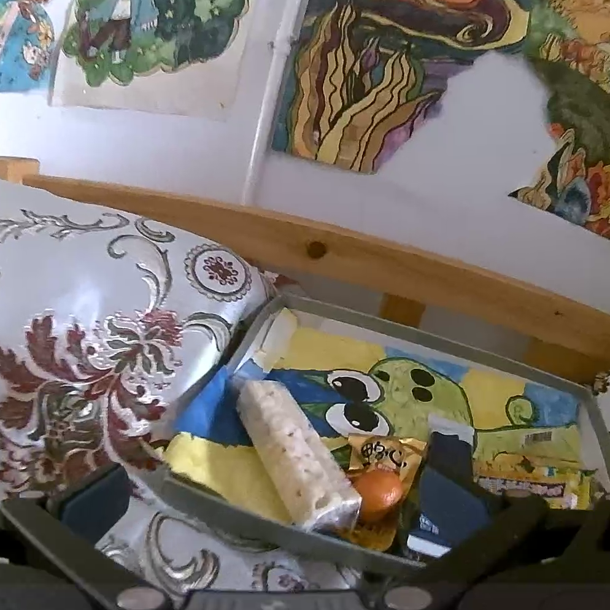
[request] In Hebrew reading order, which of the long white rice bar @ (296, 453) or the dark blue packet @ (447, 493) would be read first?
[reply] The dark blue packet.
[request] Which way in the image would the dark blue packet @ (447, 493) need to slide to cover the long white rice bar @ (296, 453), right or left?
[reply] Left.
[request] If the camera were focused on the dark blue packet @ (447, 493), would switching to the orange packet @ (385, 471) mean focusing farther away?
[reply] Yes.
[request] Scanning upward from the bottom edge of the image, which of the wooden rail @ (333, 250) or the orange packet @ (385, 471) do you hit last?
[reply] The wooden rail.
